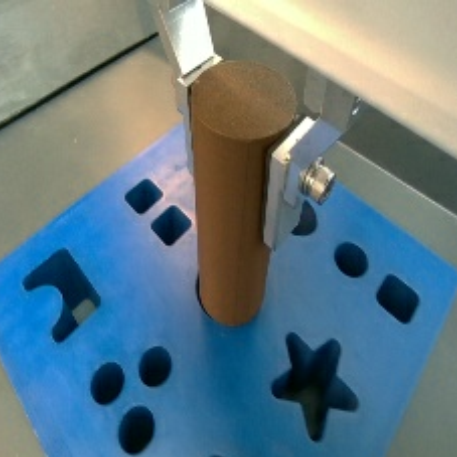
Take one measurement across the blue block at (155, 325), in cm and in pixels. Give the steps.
Real span ≈ 24.5 cm
Opposite edges: (7, 260), (394, 431)
Span in pixels = √((394 − 7)² + (431 − 260)²) = 423 px
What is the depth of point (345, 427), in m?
0.159
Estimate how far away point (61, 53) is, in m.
0.392
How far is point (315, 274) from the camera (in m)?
0.203
